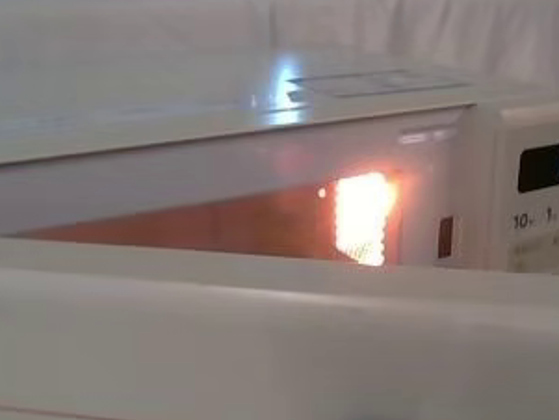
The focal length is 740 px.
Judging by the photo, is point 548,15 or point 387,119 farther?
point 548,15

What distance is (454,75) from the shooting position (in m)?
0.456

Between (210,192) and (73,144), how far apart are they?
5.7 cm

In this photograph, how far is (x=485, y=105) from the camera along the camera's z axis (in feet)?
1.230

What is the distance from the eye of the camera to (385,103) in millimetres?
368

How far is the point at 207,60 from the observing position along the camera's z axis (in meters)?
0.556

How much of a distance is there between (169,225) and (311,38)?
40.4cm

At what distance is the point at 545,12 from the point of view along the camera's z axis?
2.611 ft

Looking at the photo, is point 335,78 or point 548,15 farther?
point 548,15

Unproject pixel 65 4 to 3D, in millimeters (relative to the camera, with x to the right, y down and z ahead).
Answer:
(-165, -160, 574)

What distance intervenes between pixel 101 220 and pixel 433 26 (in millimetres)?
542

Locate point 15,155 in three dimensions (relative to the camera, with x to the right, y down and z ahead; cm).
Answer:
(-9.8, -2.1, 28.0)

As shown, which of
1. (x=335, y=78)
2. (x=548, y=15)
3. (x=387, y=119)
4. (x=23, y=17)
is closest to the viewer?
(x=387, y=119)

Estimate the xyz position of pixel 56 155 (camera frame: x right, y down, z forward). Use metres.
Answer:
(-0.084, -0.021, 0.284)

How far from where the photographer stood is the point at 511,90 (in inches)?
16.03

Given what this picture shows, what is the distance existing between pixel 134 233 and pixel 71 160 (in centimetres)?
3.7

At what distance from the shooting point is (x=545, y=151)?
1.250 ft

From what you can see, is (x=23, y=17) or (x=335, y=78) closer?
(x=335, y=78)

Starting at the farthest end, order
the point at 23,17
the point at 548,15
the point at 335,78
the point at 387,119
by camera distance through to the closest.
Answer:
the point at 548,15, the point at 23,17, the point at 335,78, the point at 387,119

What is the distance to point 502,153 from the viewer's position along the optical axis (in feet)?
1.201

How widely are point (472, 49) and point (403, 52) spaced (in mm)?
91

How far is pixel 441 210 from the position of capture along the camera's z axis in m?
0.371

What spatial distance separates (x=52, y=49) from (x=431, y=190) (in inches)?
13.58
